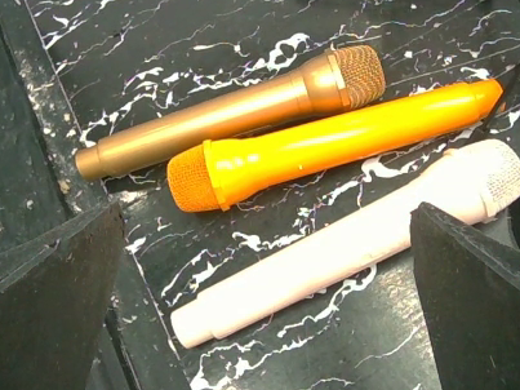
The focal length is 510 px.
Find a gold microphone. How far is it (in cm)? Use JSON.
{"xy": [338, 82], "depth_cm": 34.6}
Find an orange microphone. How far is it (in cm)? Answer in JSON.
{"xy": [218, 174], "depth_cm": 32.8}
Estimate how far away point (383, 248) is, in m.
0.304
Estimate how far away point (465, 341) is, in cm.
10.6
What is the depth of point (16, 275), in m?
0.090
